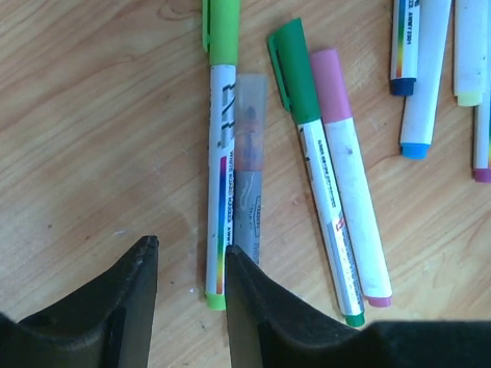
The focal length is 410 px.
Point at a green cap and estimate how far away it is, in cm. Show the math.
Location: (221, 28)
Edge pixels: (203, 8), (239, 8)
Size in the image = 239 - 203 = 36 px
Physical size: about 1.4 cm
Depth = focal length * physical size / size in the image = 410 * 1.4 / 36 = 15.9 cm
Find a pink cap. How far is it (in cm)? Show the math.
Location: (325, 61)
Edge pixels: (322, 51), (338, 121)
Size in the image = sqrt((338 - 322)^2 + (121 - 51)^2) = 72 px
Physical size: about 3.0 cm
Depth = focal length * physical size / size in the image = 410 * 3.0 / 72 = 17.1 cm
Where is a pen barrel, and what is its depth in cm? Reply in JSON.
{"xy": [313, 139], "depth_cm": 17.2}
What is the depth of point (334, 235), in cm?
18.2
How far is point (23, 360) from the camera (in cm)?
4.2
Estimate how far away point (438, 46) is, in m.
0.18
